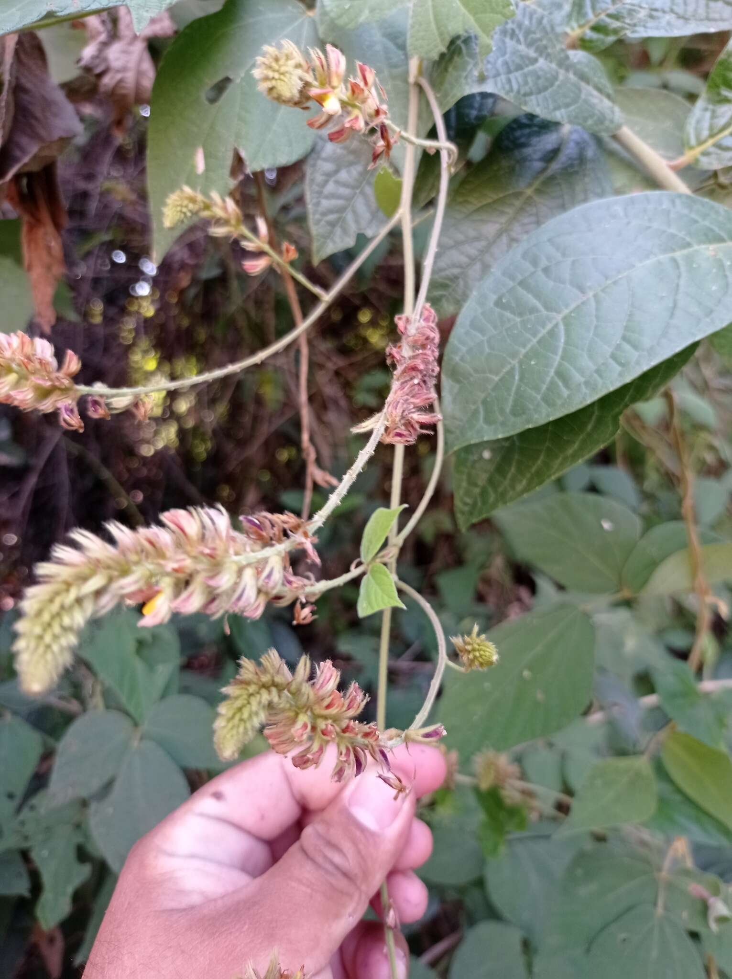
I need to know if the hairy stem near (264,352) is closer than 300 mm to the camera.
yes
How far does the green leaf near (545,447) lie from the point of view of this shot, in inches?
about 9.0 in
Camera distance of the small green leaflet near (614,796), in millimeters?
about 281 mm
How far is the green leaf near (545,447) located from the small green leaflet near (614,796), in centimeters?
about 14.7 cm
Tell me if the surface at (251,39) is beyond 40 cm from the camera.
no
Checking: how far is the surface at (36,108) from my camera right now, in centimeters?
about 26.6 cm
